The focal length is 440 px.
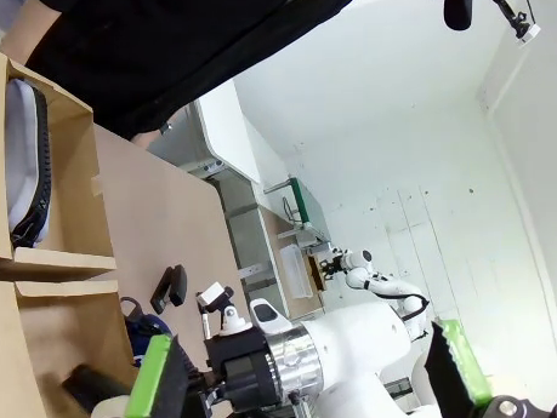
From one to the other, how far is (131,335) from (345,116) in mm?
2945

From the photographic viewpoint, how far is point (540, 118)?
8.691ft

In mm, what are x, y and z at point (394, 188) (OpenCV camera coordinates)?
(913, -166, 3372)

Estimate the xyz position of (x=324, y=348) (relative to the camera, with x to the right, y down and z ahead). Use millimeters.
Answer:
(51, 156, 474)

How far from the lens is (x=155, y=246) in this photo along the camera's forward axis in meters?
0.848

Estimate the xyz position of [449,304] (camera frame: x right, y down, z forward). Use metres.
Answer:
(1.298, 0.720, 3.112)

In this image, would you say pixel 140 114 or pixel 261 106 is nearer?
pixel 140 114

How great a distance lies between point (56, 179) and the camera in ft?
1.932

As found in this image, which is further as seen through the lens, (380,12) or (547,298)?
(547,298)

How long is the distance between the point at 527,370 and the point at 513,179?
5.041ft

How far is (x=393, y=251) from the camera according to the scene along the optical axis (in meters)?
3.262

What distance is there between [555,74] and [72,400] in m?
2.933

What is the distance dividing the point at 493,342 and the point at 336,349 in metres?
3.092

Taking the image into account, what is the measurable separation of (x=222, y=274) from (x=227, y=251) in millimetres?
110

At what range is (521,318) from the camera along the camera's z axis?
2.991 meters

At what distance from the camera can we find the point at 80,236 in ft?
1.850

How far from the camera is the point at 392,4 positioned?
2.327m

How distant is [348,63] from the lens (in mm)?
2745

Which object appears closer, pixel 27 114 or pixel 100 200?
pixel 27 114

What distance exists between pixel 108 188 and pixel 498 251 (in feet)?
10.348

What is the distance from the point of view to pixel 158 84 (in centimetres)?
75.0

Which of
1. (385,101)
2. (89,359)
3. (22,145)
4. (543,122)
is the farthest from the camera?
(385,101)

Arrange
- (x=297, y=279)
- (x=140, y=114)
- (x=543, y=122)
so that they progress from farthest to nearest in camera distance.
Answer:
(x=543, y=122)
(x=297, y=279)
(x=140, y=114)
